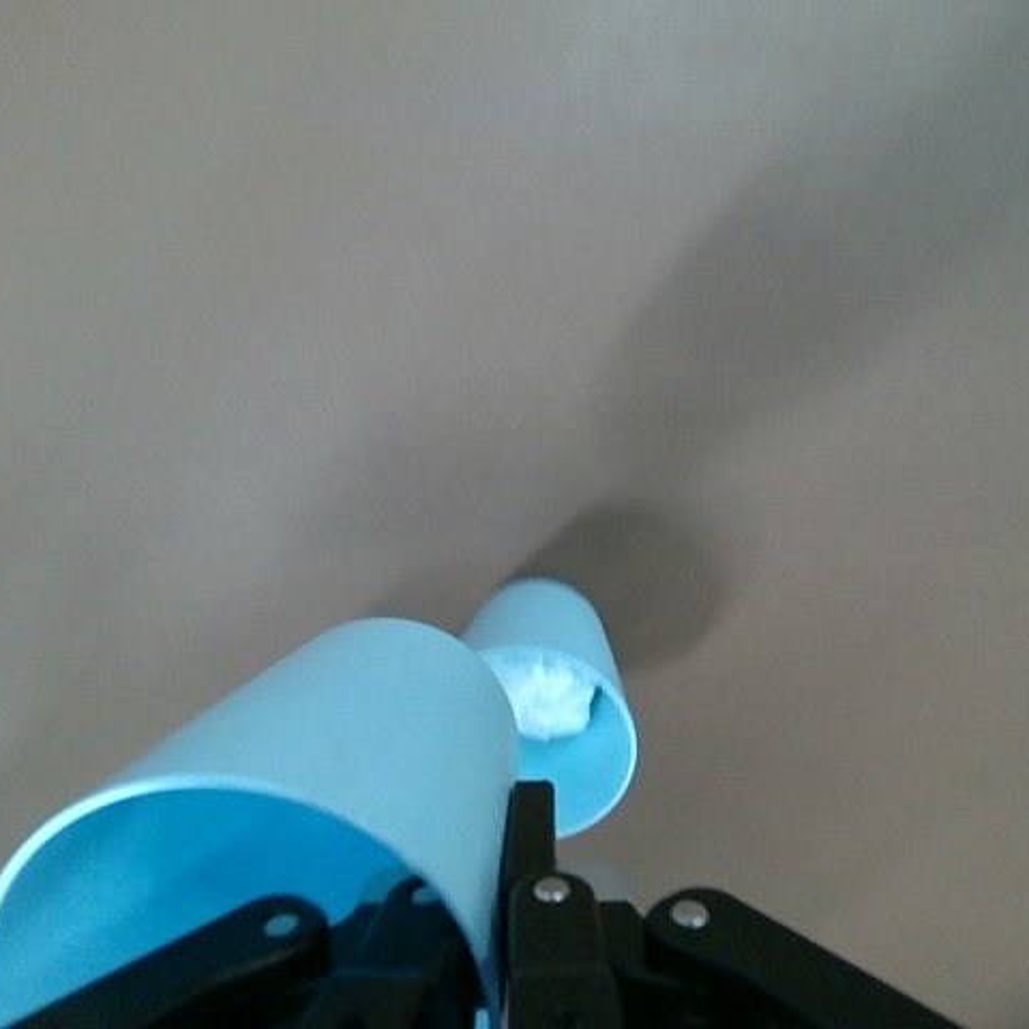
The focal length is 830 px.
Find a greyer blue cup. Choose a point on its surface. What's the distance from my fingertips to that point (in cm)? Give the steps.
Where the fingertips would meet: pixel (510, 820), depth ~ 16.4 cm
Greyer blue cup: pixel (356, 770), depth ~ 11.7 cm
Ahead = object depth - fingertip depth = 11.7 - 16.4 = -4.7 cm
Right of the fingertips ~ -1.9 cm
Down from the fingertips ~ -2.4 cm
Total distance = sqrt(ahead**2 + right**2 + down**2) = sqrt((-4.7)**2 + (-1.9)**2 + (-2.4)**2) = 5.6 cm
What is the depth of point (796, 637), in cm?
34.8
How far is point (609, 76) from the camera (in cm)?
28.4
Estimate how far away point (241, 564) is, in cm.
34.6
